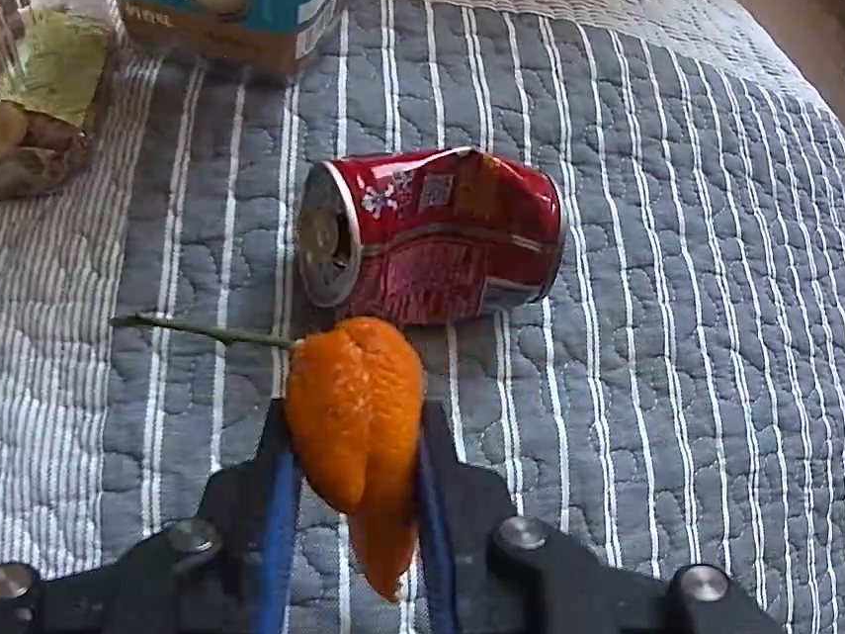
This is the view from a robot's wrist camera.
**Is the striped grey quilted cover at (723, 385)'s pixel x-coordinate less than half the image width?**
no

**Would tapping the striped grey quilted cover at (723, 385) from the right move it closer to the middle of the image?**
yes

